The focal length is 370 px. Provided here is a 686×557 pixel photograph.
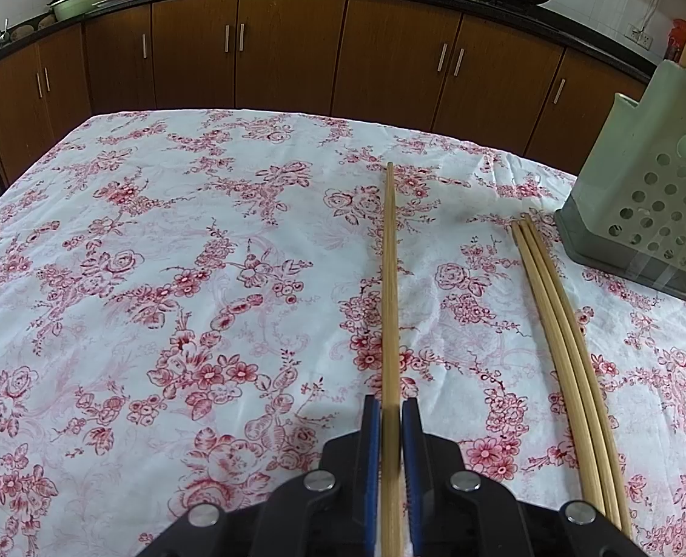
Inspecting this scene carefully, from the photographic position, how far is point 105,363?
0.405 feet

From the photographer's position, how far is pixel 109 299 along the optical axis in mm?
145

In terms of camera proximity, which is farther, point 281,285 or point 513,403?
point 281,285

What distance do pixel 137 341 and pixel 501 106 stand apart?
133.8 centimetres

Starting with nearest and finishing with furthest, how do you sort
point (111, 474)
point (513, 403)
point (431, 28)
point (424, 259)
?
point (111, 474) < point (513, 403) < point (424, 259) < point (431, 28)

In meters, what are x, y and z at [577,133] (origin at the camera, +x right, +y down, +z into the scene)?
(0.848, -0.576, 1.117)

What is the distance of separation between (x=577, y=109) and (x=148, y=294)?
1437 millimetres

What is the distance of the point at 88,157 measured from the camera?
237 mm

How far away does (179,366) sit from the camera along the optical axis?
0.13 metres

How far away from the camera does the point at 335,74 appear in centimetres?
115.3

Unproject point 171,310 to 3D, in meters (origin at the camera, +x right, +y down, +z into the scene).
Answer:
(-0.072, 0.011, 0.144)

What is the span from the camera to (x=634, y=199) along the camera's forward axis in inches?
6.28

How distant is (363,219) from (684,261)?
0.719 feet

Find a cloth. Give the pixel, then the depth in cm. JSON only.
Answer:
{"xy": [148, 300], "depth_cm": 14.7}

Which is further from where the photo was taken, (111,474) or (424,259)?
(424,259)

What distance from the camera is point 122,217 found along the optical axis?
18.6cm

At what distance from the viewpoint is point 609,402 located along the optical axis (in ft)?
0.42
